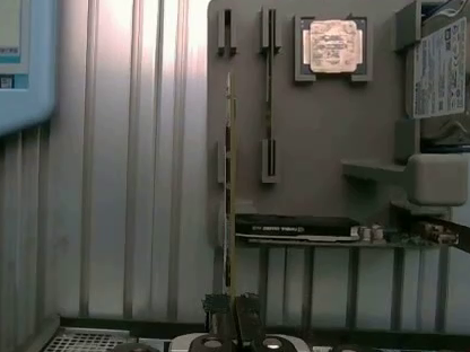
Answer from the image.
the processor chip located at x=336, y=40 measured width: 43 mm
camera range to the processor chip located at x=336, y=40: 367 mm
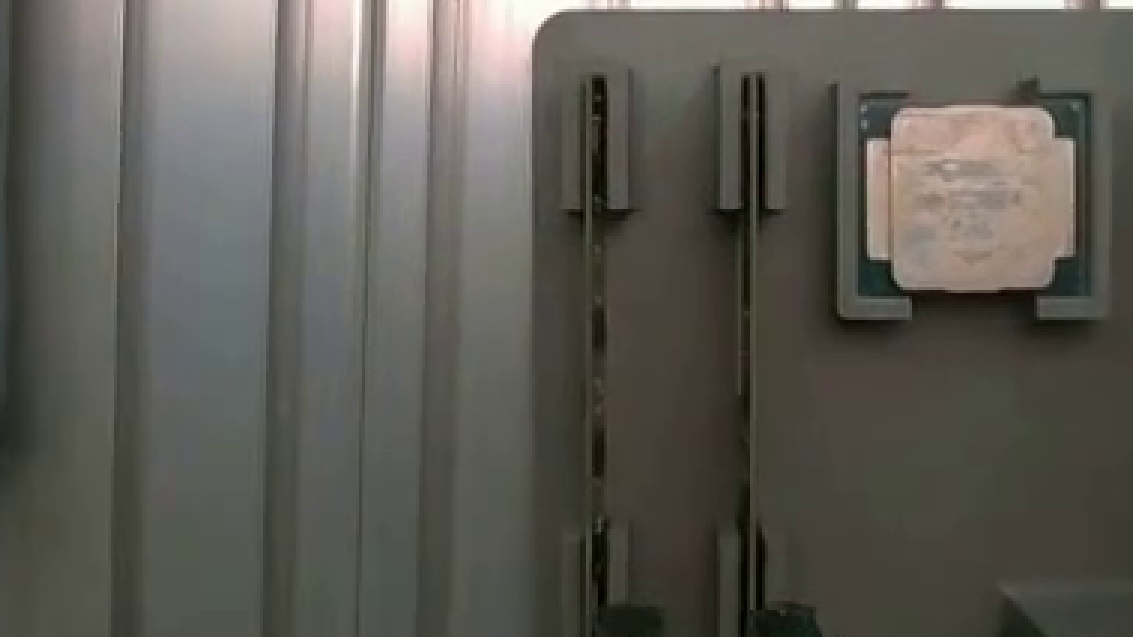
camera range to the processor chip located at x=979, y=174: 274 mm
